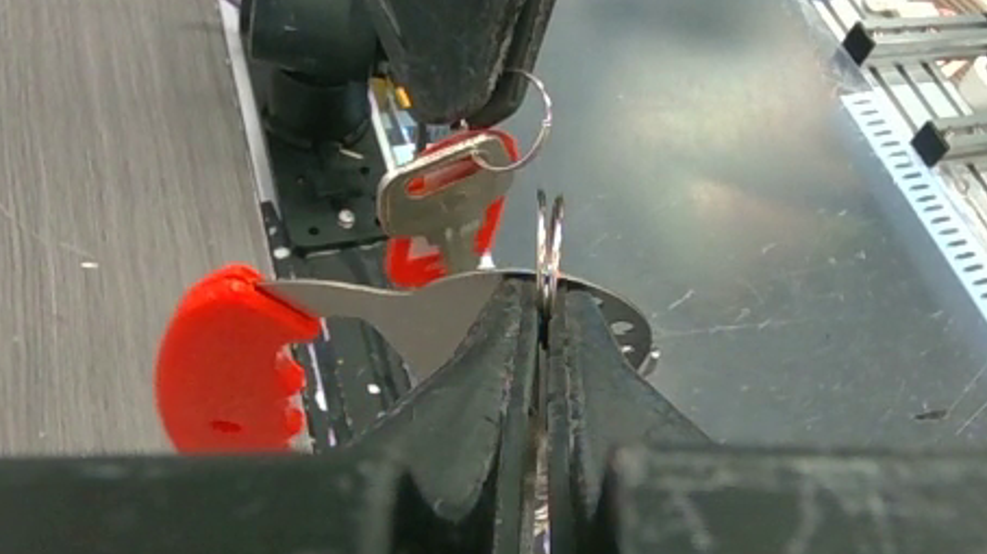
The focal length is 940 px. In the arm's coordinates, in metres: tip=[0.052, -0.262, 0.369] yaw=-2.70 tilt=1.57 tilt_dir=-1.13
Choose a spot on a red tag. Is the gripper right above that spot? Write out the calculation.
Red tag: pixel (414, 259)
Going straight down, the gripper lands: below the picture
Offset right in the picture: about -0.018 m
Offset up in the picture: about 0.022 m
Picture right, in the arm's axes = (cos(yaw), sin(yaw)) = (cos(-2.70), sin(-2.70)) = (-0.904, -0.427)
Picture up, in the arm's axes = (-sin(yaw), cos(yaw)) = (0.427, -0.904)
Move = offset right * picture right + offset up * picture up = -0.018 * (-0.904, -0.427) + 0.022 * (0.427, -0.904) = (0.026, -0.012) m
New position = tip + move = (0.052, -0.262) + (0.026, -0.012) = (0.078, -0.274) m
Distance to move = sqrt(0.026^2 + (-0.012)^2) = 0.029 m
Lined up (within 0.02 m)? 0.029 >= 0.02, so no
